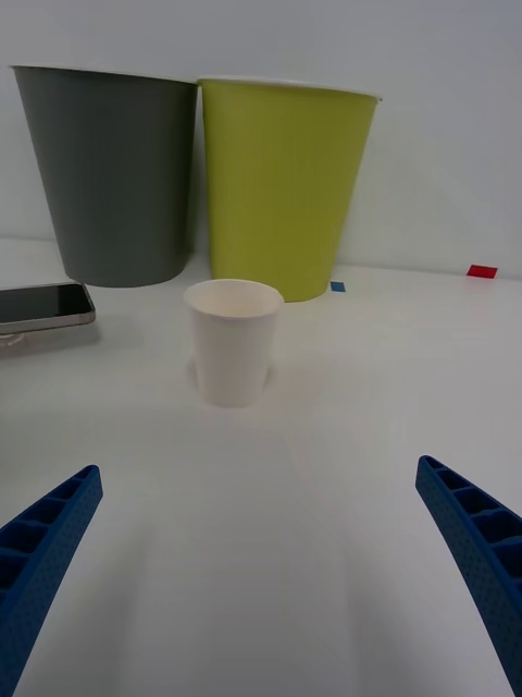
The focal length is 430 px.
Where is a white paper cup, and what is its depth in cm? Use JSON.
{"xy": [233, 340], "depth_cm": 28.9}
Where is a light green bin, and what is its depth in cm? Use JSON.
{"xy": [285, 185], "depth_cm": 44.7}
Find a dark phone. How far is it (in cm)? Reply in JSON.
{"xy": [45, 307], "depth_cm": 37.6}
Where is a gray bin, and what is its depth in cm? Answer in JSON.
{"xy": [114, 174], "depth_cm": 45.6}
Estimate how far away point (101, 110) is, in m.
0.42
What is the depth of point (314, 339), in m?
0.45
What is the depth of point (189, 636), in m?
0.19
